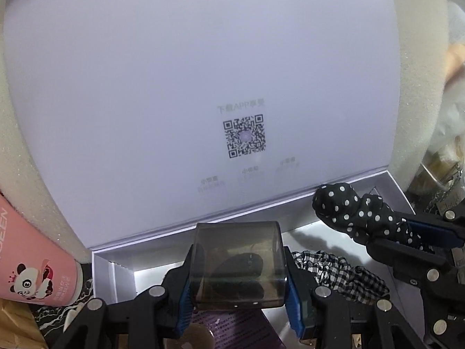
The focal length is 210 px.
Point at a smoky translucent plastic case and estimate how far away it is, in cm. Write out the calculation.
Position in the image: (239, 267)
Edges: (190, 267), (286, 264)
Apparent size = sqrt((286 - 190)^2 + (267 - 264)^2) = 96 px
Actual size ≈ 4.3 cm
Depth = focal length * actual size / apparent size = 210 * 4.3 / 96 = 9.4 cm
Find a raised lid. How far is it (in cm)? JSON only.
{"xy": [204, 65], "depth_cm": 7.3}
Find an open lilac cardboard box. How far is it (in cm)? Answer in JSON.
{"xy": [391, 183], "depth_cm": 13.5}
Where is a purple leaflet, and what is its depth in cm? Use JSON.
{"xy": [242, 340], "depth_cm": 11.9}
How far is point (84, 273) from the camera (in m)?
0.16
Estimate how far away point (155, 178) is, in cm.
9.6
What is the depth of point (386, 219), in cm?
9.9
